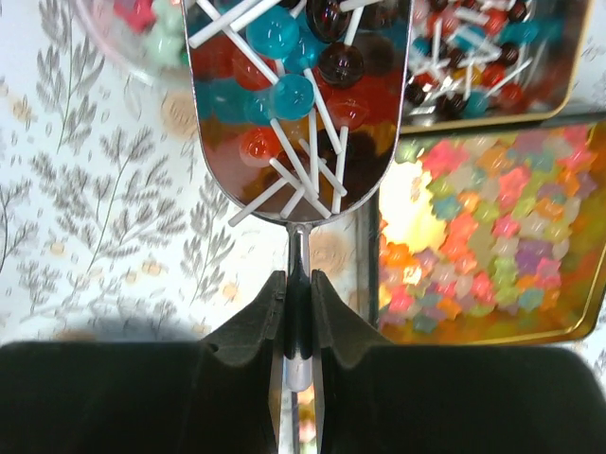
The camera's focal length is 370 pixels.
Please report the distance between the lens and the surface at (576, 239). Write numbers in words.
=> eleven inches
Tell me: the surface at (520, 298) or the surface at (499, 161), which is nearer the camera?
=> the surface at (499, 161)
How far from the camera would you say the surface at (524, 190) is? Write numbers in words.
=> ten inches
